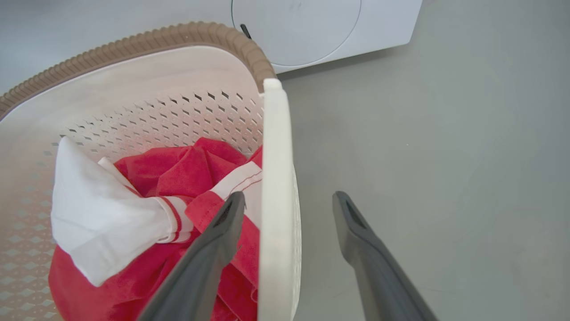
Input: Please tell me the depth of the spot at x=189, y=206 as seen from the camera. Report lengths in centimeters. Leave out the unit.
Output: 15.6
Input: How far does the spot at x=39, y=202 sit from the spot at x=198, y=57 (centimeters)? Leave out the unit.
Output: 22.2
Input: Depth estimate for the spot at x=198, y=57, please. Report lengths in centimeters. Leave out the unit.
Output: 15.2
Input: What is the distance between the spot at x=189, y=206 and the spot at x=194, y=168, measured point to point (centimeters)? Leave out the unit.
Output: 4.9
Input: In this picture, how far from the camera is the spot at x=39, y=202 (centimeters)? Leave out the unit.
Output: 20.9
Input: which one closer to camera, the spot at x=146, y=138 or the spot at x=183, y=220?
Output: spot at x=183, y=220
